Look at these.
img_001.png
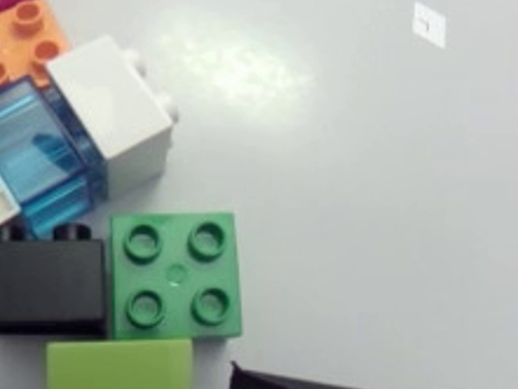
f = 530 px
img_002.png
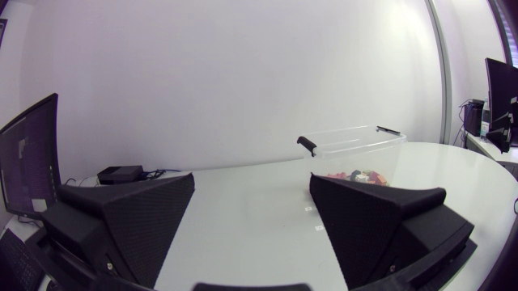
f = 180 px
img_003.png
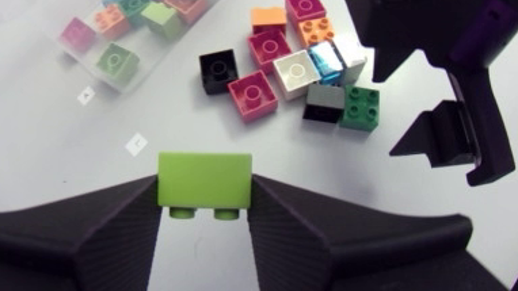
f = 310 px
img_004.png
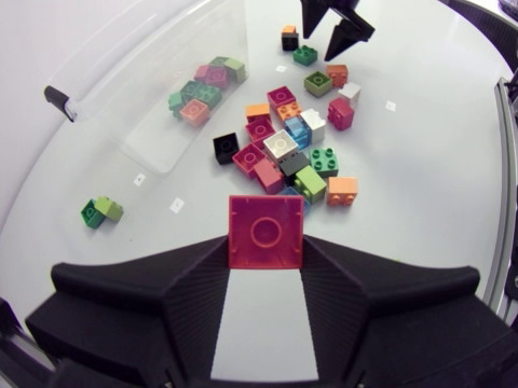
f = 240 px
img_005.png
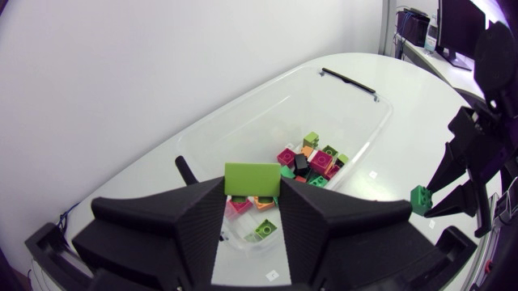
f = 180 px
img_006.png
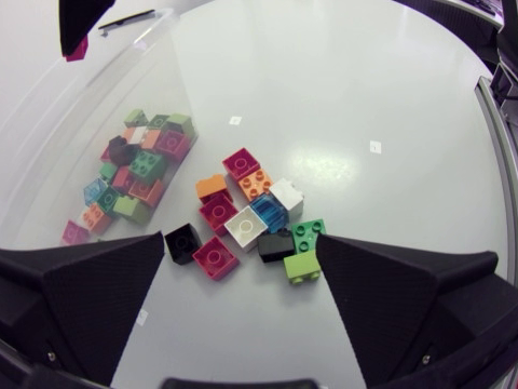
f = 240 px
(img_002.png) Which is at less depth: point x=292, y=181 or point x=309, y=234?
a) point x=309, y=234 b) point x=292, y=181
a
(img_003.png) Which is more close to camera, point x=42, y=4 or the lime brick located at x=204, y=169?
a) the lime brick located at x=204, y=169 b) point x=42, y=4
a
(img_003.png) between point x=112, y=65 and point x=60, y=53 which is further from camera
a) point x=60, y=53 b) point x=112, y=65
a
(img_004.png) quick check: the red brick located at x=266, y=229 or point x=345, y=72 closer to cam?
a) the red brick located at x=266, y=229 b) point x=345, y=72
a
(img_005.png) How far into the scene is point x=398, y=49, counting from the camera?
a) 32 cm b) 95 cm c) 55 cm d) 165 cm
b
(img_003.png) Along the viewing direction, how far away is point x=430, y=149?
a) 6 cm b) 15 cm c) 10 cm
b
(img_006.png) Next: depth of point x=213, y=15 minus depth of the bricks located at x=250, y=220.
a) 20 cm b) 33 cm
b
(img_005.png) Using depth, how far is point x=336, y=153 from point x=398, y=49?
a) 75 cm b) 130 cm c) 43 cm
b
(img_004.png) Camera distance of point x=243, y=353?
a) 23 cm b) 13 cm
a
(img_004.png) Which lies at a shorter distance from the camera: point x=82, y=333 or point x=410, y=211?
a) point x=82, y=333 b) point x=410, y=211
a
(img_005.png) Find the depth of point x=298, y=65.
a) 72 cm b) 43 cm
a
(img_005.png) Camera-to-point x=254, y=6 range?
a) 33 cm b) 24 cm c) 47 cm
c
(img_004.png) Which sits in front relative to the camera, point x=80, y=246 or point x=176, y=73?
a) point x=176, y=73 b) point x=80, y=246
a
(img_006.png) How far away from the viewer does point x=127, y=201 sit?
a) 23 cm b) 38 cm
a
